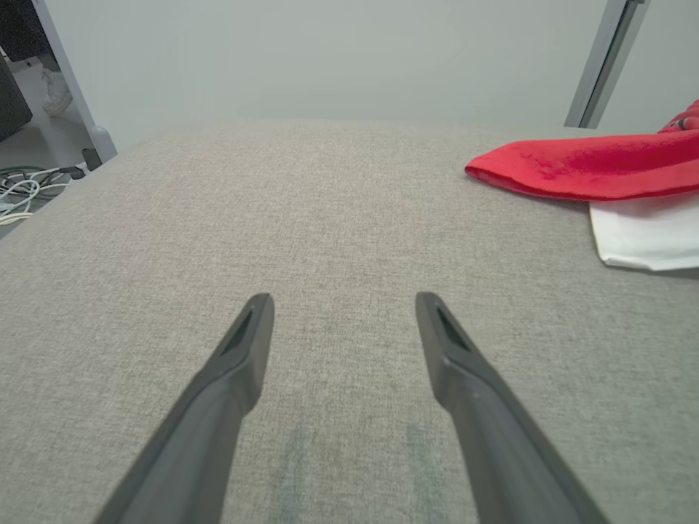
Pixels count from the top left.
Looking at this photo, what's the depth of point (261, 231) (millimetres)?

Around 236 millimetres

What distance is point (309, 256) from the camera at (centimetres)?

Around 21.6 centimetres

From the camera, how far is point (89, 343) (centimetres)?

Around 18.0 centimetres

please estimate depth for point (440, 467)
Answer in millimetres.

Around 136 millimetres

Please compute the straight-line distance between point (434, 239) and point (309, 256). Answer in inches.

Around 3.0 inches

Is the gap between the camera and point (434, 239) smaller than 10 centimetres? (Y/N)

N

